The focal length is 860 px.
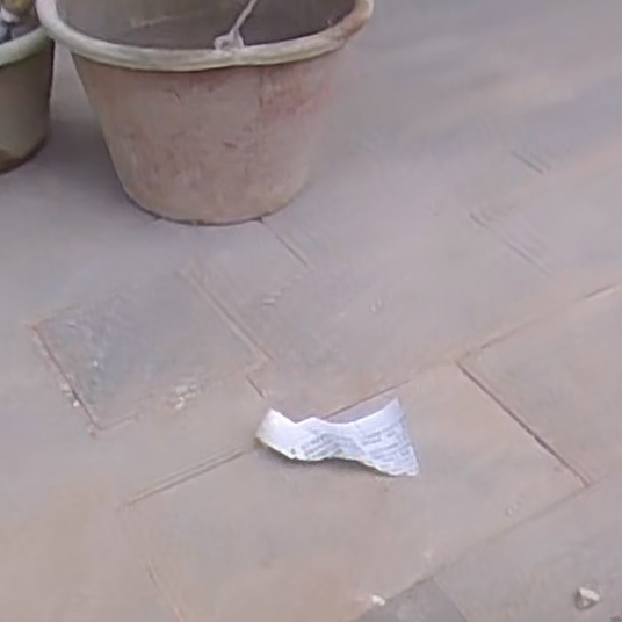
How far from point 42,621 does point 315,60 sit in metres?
0.49

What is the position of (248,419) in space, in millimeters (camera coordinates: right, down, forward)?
(-48, 83, 651)

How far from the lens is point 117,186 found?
0.86 m

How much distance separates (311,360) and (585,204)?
0.39m

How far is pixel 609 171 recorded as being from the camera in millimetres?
989

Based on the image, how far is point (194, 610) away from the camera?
514mm

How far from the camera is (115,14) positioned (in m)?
0.85

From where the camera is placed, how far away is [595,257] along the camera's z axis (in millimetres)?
837

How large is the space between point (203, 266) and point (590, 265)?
365 mm

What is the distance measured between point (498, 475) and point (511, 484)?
0.01m

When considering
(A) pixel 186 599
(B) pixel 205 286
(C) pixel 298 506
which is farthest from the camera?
(B) pixel 205 286

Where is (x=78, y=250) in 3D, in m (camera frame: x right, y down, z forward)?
(-0.214, -0.056, 0.786)

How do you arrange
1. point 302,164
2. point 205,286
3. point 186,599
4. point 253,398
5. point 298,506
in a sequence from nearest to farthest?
point 186,599, point 298,506, point 253,398, point 205,286, point 302,164

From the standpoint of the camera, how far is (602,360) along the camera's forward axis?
721 millimetres

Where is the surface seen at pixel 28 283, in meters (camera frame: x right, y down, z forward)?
(-0.244, -0.024, 0.735)

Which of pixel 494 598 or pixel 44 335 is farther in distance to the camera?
pixel 44 335

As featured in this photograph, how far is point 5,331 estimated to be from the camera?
2.307 ft

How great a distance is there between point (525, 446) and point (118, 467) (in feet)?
0.99

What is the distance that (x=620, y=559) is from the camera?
1.857 feet

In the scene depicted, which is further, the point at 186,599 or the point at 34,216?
the point at 34,216

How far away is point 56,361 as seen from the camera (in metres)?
0.68

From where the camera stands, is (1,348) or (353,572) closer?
(353,572)

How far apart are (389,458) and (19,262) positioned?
38.0cm
